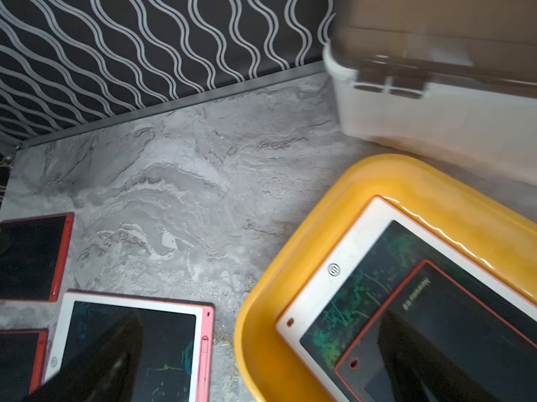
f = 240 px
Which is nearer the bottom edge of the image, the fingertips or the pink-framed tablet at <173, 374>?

the pink-framed tablet at <173, 374>

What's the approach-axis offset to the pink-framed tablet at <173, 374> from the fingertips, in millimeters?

approximately 114 millimeters

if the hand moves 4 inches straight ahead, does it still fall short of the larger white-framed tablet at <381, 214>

yes

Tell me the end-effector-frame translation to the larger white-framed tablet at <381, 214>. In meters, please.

right: 0.135 meters, down: 0.061 meters and forward: 0.177 meters

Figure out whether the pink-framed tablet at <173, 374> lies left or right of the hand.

left

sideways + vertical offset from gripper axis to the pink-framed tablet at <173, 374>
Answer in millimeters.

left: 117 millimeters and down: 248 millimeters

